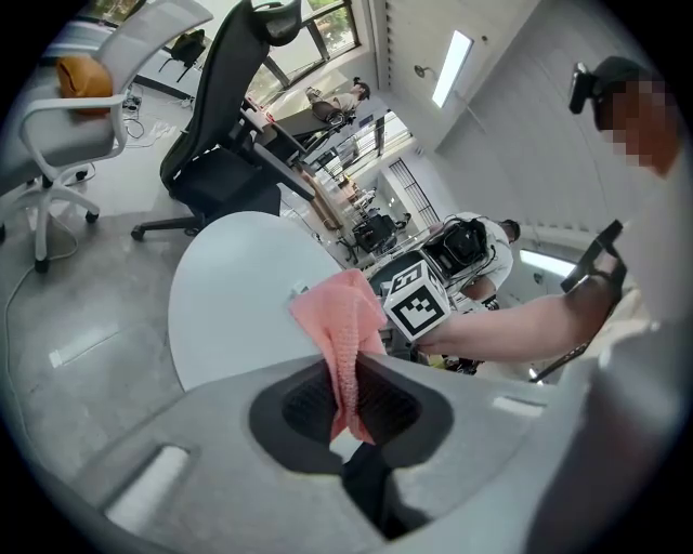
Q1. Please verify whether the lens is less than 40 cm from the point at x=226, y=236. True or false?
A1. True.

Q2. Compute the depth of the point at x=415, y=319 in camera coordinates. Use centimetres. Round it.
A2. 19 cm.

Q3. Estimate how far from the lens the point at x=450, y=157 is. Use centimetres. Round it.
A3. 252 cm.

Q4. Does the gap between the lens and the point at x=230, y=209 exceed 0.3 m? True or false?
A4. True.

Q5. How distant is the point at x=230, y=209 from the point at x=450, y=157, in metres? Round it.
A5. 3.86 m.

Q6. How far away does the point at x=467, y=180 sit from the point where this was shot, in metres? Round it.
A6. 2.57 m.

